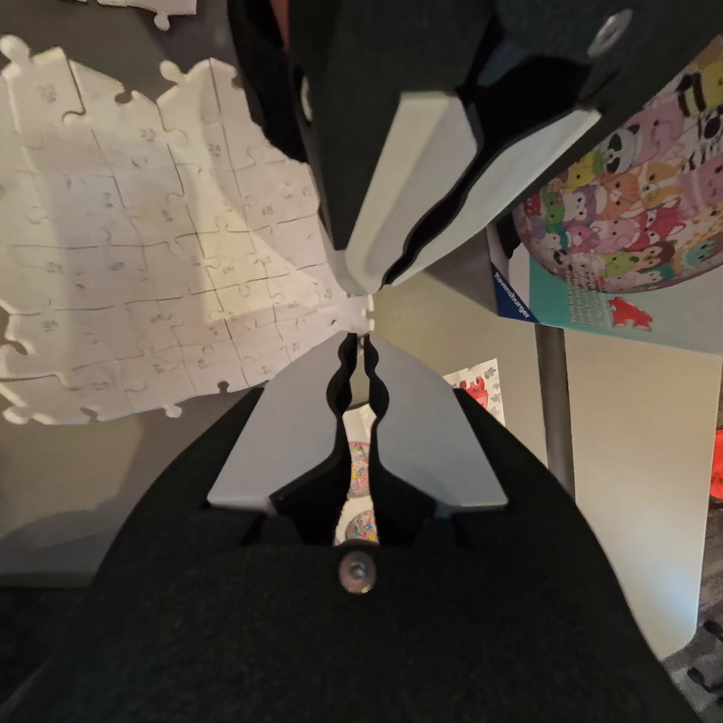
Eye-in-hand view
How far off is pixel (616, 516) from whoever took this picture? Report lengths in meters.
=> 0.289 meters
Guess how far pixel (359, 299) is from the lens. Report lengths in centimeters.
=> 14.0 centimeters
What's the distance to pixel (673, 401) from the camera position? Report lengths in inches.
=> 10.5 inches
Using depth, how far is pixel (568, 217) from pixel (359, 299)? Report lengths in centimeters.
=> 10.0 centimeters
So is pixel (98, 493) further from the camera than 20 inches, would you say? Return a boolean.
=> False
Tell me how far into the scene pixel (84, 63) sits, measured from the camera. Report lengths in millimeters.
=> 134 millimeters
